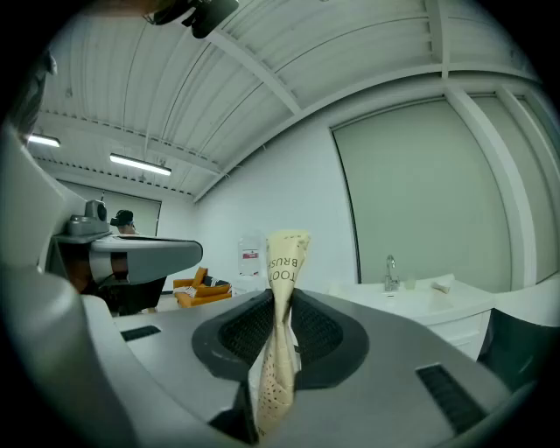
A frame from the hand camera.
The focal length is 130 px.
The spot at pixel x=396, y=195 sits ninety-five centimetres from the camera.
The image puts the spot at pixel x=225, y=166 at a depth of two hundred thirty-six centimetres.
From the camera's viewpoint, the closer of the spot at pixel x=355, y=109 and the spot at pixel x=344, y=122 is the spot at pixel x=355, y=109.
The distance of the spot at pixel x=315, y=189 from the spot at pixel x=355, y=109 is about one hundred fifteen centimetres.
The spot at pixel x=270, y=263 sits eleven centimetres from the camera.
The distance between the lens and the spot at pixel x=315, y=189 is one hundred thirty-one centimetres.
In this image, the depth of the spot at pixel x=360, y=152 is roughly one hundred twenty-one centimetres.
